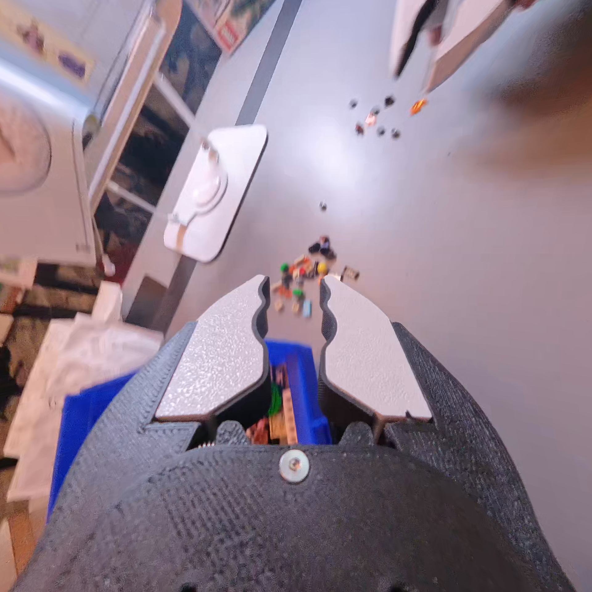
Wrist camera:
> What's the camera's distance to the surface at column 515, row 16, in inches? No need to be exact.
approx. 9 inches
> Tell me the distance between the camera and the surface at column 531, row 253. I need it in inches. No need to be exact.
approx. 7 inches
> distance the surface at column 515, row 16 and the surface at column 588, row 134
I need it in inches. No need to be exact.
approx. 6 inches
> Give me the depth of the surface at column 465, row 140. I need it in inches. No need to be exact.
approx. 9 inches
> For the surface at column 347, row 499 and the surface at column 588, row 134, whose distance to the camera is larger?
the surface at column 588, row 134
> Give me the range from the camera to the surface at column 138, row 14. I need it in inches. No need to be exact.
approx. 10 inches
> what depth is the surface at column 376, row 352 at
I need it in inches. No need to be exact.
approx. 3 inches
